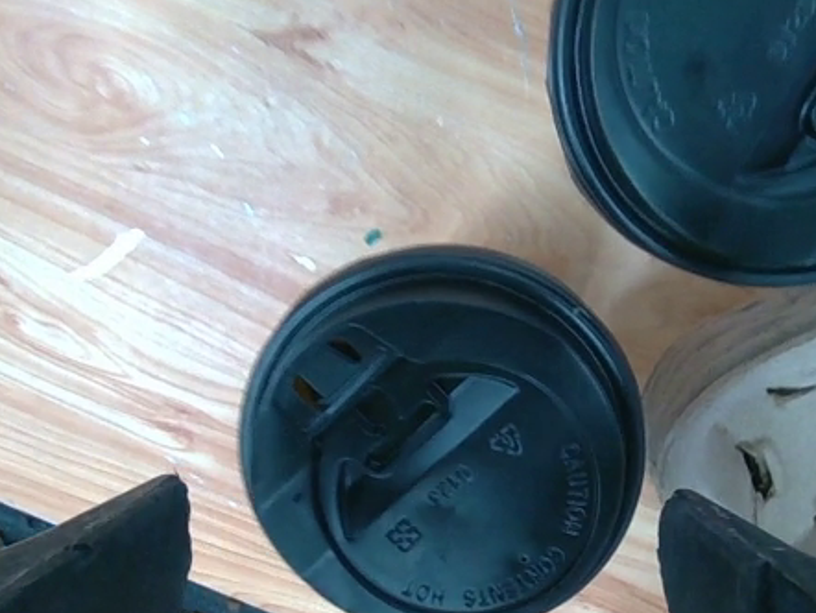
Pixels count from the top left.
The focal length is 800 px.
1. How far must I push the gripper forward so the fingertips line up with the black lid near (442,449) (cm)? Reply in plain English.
For the fingertips to be even with the black lid near (442,449), the arm must advance 1.5 cm.
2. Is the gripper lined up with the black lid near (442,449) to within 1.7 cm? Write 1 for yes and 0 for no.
1
